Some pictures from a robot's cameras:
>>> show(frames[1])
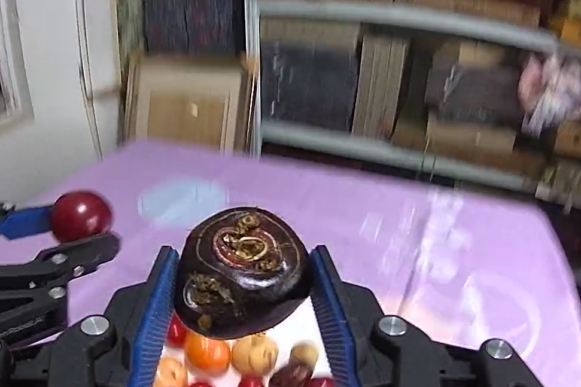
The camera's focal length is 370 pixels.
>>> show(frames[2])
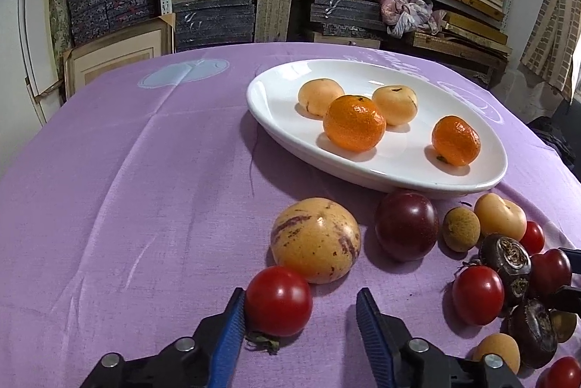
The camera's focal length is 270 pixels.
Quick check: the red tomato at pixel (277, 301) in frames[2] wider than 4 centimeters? no
